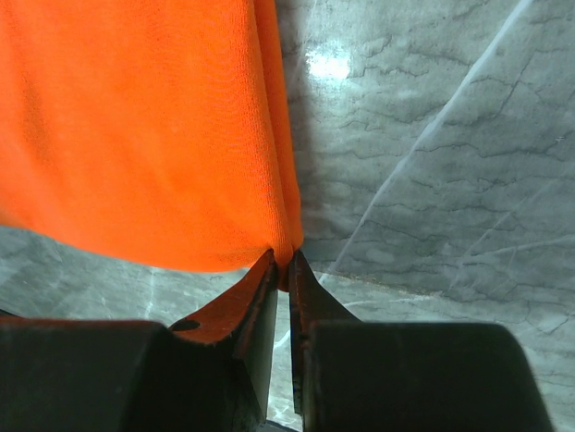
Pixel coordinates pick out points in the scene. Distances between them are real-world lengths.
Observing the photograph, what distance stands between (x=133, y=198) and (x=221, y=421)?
0.115 meters

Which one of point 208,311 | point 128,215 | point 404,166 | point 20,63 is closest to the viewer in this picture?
point 208,311

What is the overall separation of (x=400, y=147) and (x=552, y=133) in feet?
0.120

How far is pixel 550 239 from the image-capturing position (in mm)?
103

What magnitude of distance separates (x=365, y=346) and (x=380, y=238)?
0.322 ft

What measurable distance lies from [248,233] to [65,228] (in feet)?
0.400

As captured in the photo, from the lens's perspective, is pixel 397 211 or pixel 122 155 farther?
pixel 122 155

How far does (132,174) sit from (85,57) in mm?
46

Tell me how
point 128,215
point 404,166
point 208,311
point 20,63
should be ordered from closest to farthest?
point 208,311 → point 404,166 → point 20,63 → point 128,215

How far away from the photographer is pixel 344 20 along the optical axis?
89 mm

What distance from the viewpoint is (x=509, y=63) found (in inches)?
3.17

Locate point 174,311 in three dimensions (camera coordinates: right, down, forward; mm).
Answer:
(-70, 59, 227)

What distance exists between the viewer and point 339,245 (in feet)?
0.450

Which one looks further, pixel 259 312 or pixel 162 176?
pixel 162 176

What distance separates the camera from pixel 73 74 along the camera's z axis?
0.129m

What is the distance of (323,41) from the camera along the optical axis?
0.093 m

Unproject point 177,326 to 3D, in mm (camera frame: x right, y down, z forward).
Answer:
(-23, 23, 77)

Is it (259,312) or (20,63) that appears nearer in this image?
(259,312)

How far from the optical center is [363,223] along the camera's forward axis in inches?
4.95

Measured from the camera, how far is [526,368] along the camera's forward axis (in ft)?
0.100

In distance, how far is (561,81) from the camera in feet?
0.259

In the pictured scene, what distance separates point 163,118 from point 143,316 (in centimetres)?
17.1

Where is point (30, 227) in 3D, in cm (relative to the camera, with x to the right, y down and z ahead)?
(-15.1, 0.7, 21.5)
